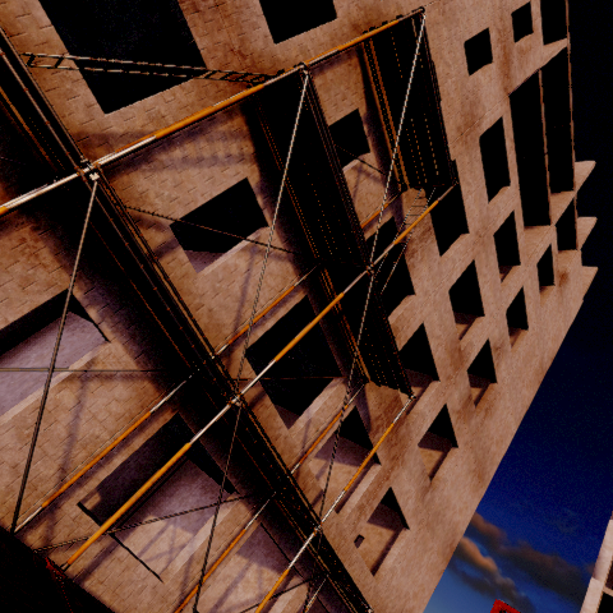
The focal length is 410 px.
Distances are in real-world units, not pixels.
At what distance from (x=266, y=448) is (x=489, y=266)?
13384 millimetres

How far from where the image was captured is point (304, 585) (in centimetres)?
1149

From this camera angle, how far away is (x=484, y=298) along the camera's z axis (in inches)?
674

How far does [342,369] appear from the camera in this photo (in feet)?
37.3

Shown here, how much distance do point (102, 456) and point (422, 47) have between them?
10.6 m

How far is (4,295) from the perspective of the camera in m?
5.82

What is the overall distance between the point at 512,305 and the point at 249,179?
1804 centimetres

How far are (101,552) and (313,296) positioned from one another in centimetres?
670

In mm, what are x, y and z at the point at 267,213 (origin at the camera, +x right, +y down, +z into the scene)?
(-849, -2019, 8856)

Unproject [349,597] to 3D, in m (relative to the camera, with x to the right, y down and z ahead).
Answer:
(1.24, 8.42, 11.97)

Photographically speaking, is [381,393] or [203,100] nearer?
[203,100]

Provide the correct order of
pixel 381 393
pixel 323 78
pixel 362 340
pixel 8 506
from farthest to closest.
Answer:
pixel 381 393
pixel 362 340
pixel 323 78
pixel 8 506

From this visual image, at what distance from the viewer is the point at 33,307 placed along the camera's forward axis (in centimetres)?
610

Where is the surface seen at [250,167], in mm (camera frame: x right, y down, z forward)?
(-1149, -2868, 8397)

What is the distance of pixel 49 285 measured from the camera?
619 centimetres

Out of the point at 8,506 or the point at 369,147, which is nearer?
the point at 8,506

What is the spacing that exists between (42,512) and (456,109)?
15.3 m

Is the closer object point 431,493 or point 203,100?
point 203,100

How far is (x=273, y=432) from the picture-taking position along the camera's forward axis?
32.4 ft

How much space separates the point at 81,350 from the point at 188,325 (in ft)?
20.2

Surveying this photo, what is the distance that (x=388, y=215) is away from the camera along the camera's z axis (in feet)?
38.9

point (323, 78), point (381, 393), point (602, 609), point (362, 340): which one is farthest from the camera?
point (602, 609)

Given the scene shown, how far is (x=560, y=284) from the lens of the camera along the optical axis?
2418cm
